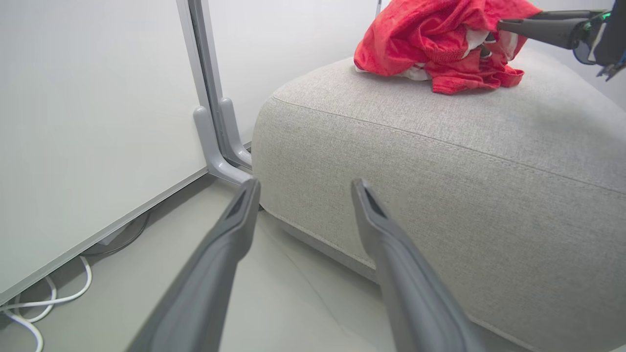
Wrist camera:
Operator: Estimate how far from the lens point (112, 95) is. (Unit: cm) Digits only.
Robot: 41.3
Operator: How far back from the lens is point (233, 76)? (Unit: cm) Digits only.
Robot: 63.0
Operator: Judging from the image, how far is point (368, 153) from point (145, 276)? (Unit: cm) Digits only.
Robot: 50.4
Operator: What depth would a depth sensor at the camera report for point (151, 237)? (Unit: cm) Digits only.
Robot: 55.0
Operator: Estimate how far from the lens point (242, 171) is. (Unit: cm) Digits only.
Robot: 64.4
Operator: i need the depth for point (513, 231)
(Unit: cm) Digits only.
Robot: 23.0
Operator: From this vantage point, how far off is point (145, 276)? (Unit: cm) Digits only.
Robot: 47.2
Operator: what's the real distance point (233, 76) to point (242, 171)
(Unit: cm) Digits only.
Robot: 25.5
